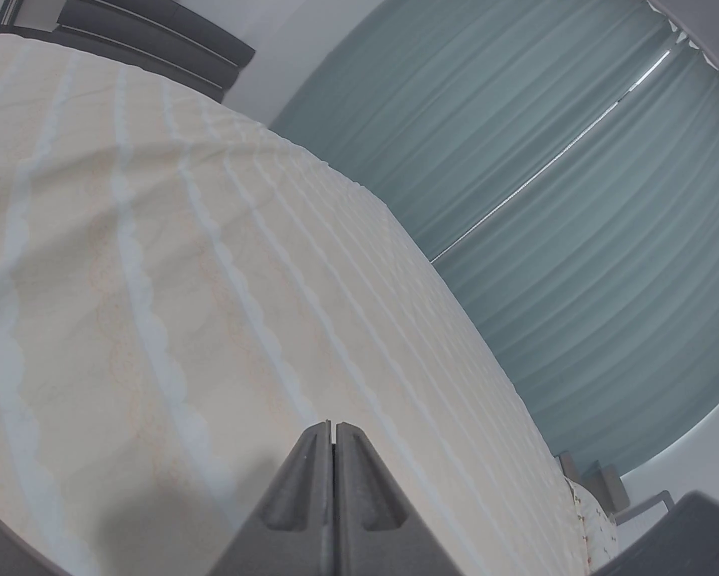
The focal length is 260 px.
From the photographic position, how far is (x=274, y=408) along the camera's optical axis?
14.8cm

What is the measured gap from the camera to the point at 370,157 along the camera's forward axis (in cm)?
151.5

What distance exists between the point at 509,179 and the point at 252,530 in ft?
4.984

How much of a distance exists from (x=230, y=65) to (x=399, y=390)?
2.040m

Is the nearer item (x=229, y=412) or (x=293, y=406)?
(x=229, y=412)

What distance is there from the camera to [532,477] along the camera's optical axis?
1.569ft

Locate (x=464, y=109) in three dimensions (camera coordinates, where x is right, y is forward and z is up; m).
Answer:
(0.603, 1.243, 0.986)

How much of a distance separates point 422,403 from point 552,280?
4.013 feet

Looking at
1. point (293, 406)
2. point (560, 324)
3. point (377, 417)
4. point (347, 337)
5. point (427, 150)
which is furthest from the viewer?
point (427, 150)

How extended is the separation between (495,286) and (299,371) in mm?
1308

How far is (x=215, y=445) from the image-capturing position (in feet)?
0.351

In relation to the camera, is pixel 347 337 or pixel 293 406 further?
pixel 347 337

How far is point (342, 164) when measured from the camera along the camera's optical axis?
5.265ft

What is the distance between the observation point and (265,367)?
164mm

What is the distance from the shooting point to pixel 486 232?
126.5 centimetres

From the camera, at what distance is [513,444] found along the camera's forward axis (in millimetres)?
500

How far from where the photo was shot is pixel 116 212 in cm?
13.0

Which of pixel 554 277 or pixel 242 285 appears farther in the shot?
pixel 554 277

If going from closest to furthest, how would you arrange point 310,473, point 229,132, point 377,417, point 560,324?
point 310,473 → point 377,417 → point 229,132 → point 560,324

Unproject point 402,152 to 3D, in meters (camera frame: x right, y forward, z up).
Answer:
(0.264, 1.425, 0.791)

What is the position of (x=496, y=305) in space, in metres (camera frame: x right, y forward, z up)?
(0.705, 1.263, -0.088)

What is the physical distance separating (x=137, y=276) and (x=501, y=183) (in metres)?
1.482

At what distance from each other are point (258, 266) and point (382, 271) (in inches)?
11.87
